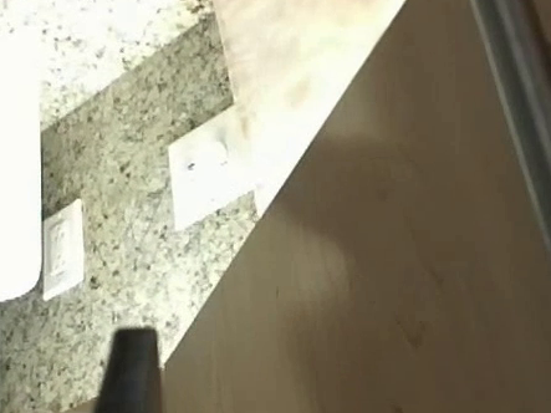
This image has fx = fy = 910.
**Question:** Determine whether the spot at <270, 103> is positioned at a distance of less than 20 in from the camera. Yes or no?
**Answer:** no

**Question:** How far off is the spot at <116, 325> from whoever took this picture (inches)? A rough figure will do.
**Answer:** about 41 in

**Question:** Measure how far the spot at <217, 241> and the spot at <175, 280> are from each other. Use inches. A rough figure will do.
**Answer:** about 3 in

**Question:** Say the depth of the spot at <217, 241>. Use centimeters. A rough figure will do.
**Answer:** about 98 cm

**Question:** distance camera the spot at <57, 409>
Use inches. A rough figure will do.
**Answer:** about 41 in

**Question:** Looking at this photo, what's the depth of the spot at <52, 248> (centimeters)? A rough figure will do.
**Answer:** about 116 cm

